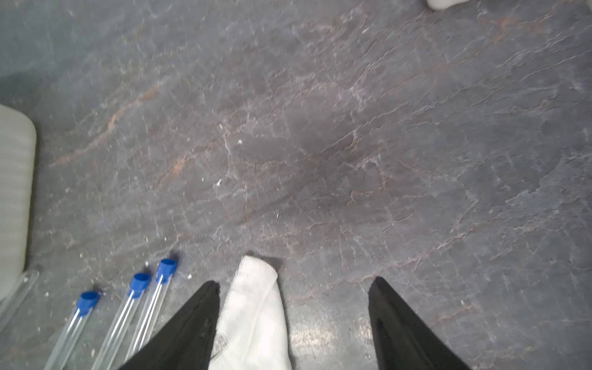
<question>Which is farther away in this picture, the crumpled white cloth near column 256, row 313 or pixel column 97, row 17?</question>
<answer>Pixel column 97, row 17.</answer>
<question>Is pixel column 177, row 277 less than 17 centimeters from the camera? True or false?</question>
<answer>False.</answer>
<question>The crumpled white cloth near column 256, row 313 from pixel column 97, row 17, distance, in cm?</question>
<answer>42.7 centimeters.</answer>
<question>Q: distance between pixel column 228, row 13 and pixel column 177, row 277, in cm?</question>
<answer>29.7 centimeters.</answer>
